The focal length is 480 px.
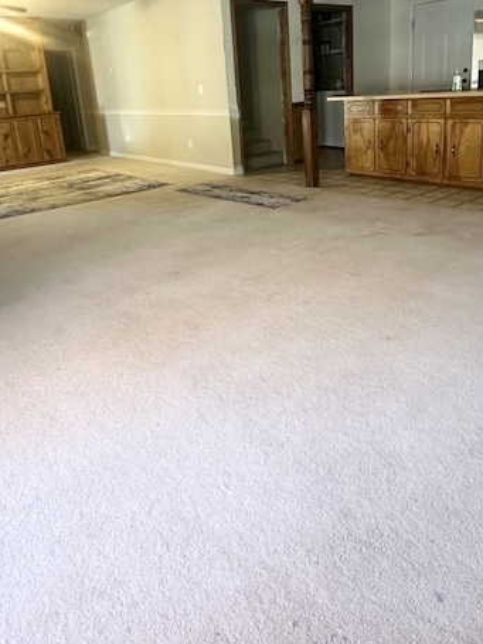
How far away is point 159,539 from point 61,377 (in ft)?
3.01

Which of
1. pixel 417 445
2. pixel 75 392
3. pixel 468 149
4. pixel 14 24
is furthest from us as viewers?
pixel 14 24

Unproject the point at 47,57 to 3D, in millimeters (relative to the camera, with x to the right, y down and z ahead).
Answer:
(-4171, -5664, 9311)

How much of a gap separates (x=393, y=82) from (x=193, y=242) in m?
5.46

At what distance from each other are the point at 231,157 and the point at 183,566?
5.33 m

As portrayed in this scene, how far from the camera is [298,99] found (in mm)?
5920

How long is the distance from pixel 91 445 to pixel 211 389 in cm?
44

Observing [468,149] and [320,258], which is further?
[468,149]

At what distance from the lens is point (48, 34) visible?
328 inches

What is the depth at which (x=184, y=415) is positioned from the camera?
1735 millimetres

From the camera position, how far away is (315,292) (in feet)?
8.33

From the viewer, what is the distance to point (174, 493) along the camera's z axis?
144cm

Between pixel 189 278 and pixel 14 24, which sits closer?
pixel 189 278

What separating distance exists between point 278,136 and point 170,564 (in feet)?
21.1

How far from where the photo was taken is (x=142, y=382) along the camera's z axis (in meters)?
1.92

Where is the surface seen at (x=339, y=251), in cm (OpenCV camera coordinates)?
(63, -48, 308)

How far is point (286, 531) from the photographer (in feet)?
4.28

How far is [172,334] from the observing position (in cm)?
224

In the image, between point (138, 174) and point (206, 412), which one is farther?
point (138, 174)

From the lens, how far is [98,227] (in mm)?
4024

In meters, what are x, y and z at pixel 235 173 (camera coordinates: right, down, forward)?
(-0.08, -1.95, 5.94)

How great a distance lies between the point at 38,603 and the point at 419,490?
938 mm

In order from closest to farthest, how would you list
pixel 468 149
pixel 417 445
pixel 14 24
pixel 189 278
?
pixel 417 445
pixel 189 278
pixel 468 149
pixel 14 24
